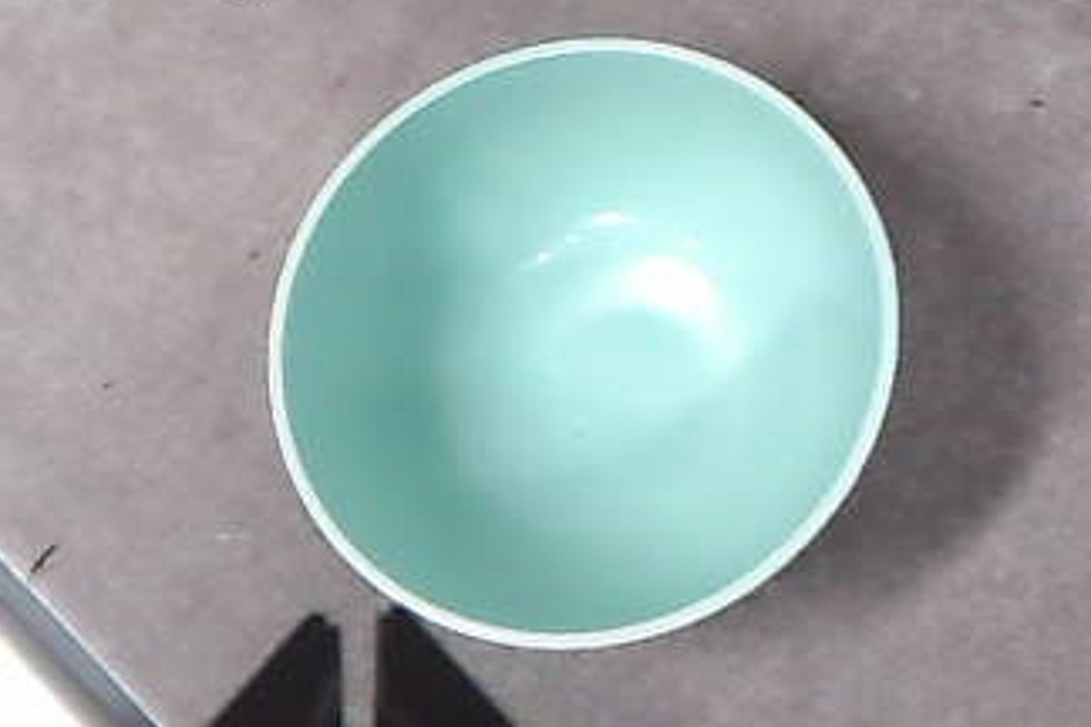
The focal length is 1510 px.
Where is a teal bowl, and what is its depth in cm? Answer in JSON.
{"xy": [587, 304], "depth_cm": 33.8}
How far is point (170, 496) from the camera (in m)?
0.367
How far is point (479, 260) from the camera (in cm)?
33.7
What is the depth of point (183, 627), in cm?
35.4
